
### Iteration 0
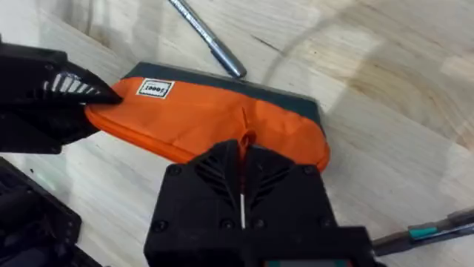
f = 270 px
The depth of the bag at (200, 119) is 8.5 inches.
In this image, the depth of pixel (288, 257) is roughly 3.9 inches.
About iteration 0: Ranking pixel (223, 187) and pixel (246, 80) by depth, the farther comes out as pixel (246, 80).

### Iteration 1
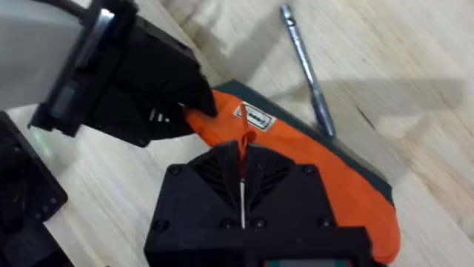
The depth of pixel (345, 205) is 9.1 inches.
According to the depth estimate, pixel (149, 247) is 4.3 inches from the camera.

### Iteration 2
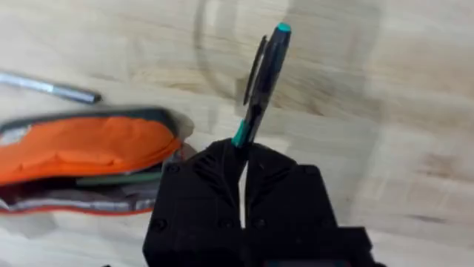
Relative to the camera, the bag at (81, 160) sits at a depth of 8.5 inches.
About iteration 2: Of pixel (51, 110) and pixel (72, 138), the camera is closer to pixel (72, 138).
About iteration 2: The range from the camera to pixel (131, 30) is 10.3 inches.
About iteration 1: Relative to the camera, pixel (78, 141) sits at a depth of 14.8 inches.
